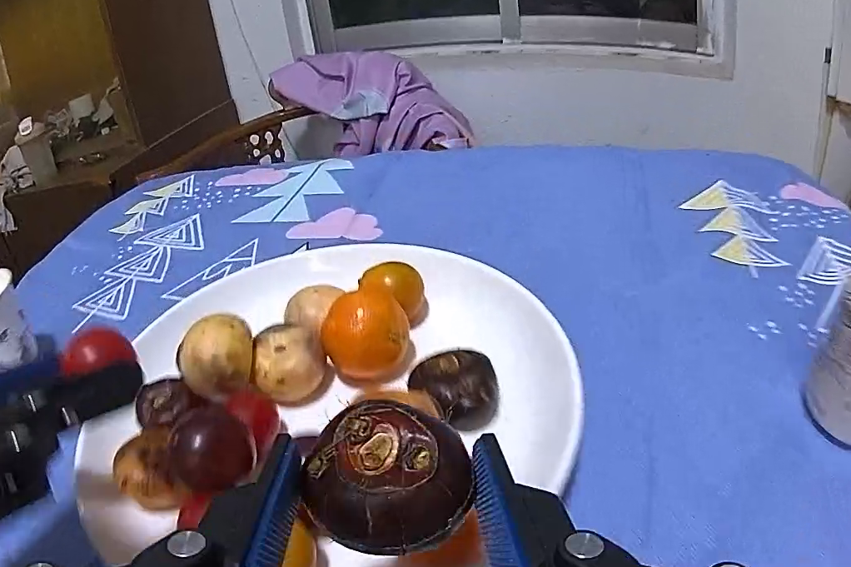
Locate a dark purple-brown round fruit and estimate the distance from the camera (m). (Use null if it's out of view.)
Answer:
x=386, y=473, 0.110 meters
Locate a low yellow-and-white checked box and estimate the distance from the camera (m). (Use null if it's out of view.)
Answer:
null
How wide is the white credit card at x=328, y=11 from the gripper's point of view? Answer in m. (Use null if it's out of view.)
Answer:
null
